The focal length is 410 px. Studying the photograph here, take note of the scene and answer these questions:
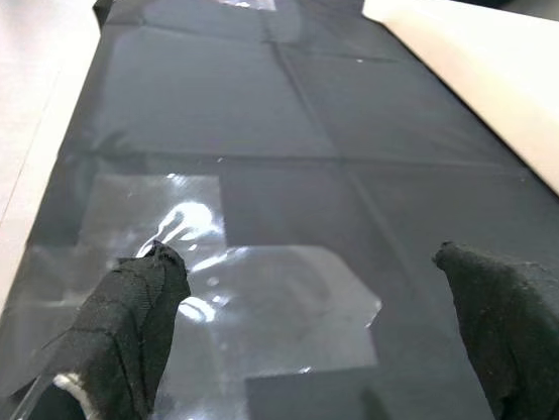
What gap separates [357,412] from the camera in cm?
13.6

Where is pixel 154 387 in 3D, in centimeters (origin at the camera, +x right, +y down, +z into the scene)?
(-2.4, 3.5, 7.9)

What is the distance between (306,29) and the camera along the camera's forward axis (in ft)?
1.440

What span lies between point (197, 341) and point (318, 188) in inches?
4.54

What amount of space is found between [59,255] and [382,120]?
0.238 m

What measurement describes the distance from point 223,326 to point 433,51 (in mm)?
387

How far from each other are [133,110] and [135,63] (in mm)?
70

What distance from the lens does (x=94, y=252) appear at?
0.169 metres

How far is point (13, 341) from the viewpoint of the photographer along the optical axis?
0.132m

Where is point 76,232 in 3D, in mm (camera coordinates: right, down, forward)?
(-87, 10, 175)

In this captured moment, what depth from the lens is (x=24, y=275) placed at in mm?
154

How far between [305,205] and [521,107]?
216mm

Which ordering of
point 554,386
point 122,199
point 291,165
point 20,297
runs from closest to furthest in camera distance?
point 554,386 → point 20,297 → point 122,199 → point 291,165

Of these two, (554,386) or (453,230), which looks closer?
(554,386)

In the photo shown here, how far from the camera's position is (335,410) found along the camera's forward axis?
135 millimetres

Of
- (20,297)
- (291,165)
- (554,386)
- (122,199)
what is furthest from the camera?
(291,165)

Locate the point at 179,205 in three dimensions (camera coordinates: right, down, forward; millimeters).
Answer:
(-49, -2, 199)

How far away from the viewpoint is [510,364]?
72 millimetres

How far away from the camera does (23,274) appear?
155mm

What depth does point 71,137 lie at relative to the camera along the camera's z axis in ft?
0.743

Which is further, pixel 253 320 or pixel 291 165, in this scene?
pixel 291 165

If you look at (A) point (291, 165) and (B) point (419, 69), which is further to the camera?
(B) point (419, 69)
